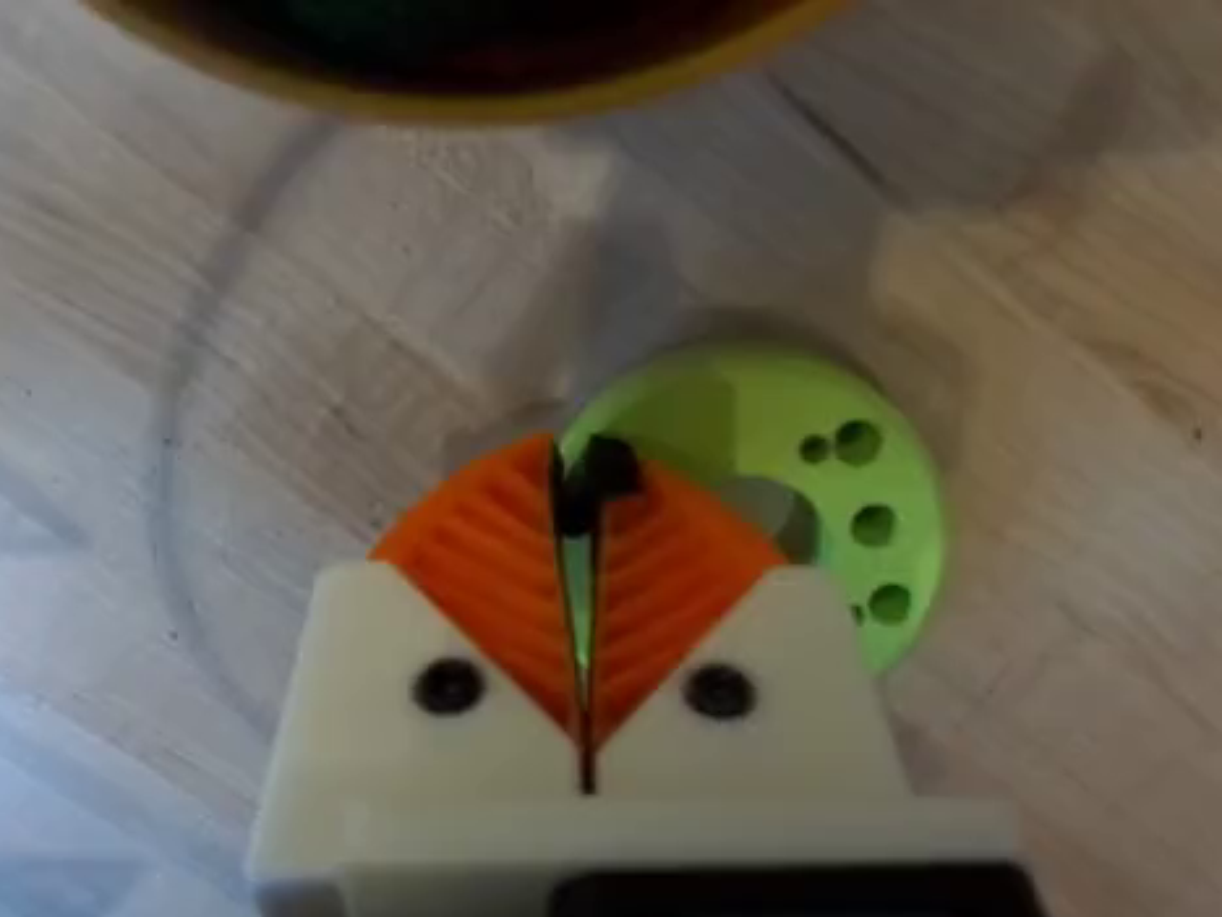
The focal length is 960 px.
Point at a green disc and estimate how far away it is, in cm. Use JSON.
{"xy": [795, 471], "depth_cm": 20.3}
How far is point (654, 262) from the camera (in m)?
0.21
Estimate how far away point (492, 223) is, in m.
0.21
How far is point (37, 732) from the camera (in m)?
0.24
